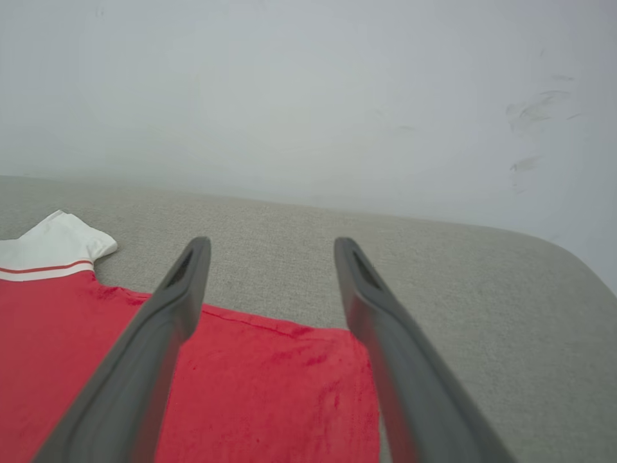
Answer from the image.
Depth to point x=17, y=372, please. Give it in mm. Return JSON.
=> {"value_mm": 215}
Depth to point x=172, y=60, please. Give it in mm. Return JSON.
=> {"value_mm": 529}
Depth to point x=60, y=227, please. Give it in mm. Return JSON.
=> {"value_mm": 363}
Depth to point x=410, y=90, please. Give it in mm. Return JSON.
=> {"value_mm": 530}
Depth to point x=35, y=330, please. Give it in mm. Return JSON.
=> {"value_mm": 243}
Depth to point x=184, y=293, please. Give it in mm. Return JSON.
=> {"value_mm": 80}
